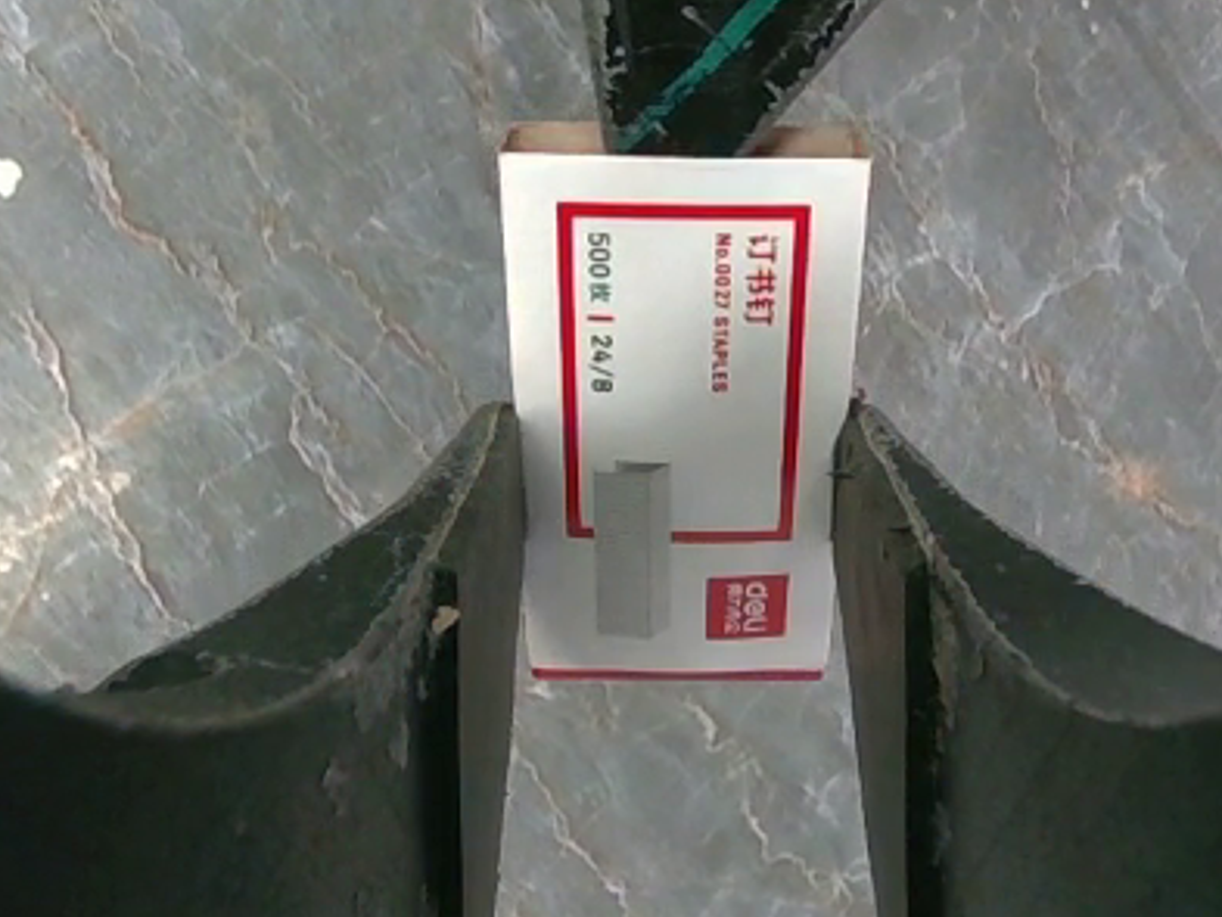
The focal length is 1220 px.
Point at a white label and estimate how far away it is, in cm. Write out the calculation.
Location: (682, 290)
Endpoints: (520, 414), (844, 414)
Span in the image = 844 − 520 = 324 px
Actual span ≈ 3.6 cm
Depth = focal length × actual span ÷ span in the image = 1220 × 3.6 ÷ 324 = 13.6 cm
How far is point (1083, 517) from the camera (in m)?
0.339
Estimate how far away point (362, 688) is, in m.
0.071
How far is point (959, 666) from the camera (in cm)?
7.8
